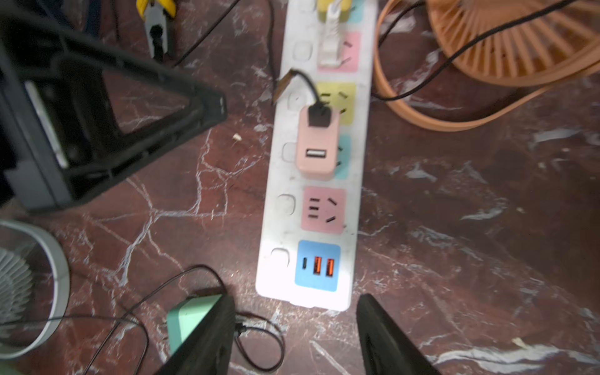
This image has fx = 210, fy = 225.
1. Sweeping your eyes across the image from left to right, which do you reach first, the white power strip @ 305,246 or the orange fan @ 542,38?
[a] the white power strip
[b] the orange fan
a
2. Placing cropped thumbnails of the white power strip @ 305,246 and the orange fan @ 542,38 side by side in their original left-to-right order, which would be at the right end, the orange fan @ 542,38 or the white power strip @ 305,246?
[a] the orange fan
[b] the white power strip
a
3. If you index the photo as a matrix with rows counted from the top, does the white plug @ 330,48 sit in a later row than the white power strip @ 305,246?
[a] yes
[b] no
b
